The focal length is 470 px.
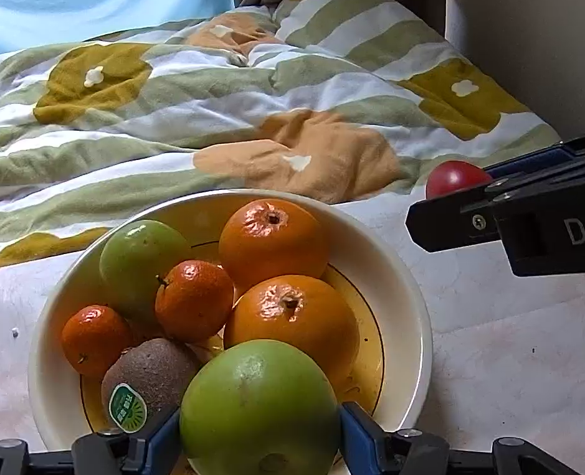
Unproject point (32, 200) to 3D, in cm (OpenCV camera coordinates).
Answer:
(-39.9, -6.9, 64.1)

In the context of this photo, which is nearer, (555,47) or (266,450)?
(266,450)

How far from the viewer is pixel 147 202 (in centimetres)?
59.7

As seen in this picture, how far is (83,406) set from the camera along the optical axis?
0.21 meters

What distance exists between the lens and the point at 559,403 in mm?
217

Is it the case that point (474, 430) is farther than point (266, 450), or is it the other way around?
point (474, 430)

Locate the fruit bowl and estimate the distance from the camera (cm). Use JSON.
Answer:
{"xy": [400, 275], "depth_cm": 23.8}

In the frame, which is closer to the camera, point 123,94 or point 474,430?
point 474,430

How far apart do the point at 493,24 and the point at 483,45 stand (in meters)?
0.08

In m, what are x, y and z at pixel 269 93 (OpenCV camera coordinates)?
(-0.036, -0.245, 0.760)

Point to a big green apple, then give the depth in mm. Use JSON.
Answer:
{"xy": [260, 418], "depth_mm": 116}

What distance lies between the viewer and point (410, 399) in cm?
18.7

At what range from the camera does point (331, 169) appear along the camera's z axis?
2.073ft

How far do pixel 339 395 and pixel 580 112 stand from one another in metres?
0.94

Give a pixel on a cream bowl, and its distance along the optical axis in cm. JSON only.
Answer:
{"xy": [412, 312], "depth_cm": 22.3}

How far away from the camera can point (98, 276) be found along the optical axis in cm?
25.1

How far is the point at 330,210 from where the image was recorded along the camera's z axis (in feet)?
0.89

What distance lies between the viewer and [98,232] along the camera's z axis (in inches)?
22.35

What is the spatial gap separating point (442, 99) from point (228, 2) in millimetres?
826

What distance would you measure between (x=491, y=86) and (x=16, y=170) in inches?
33.03
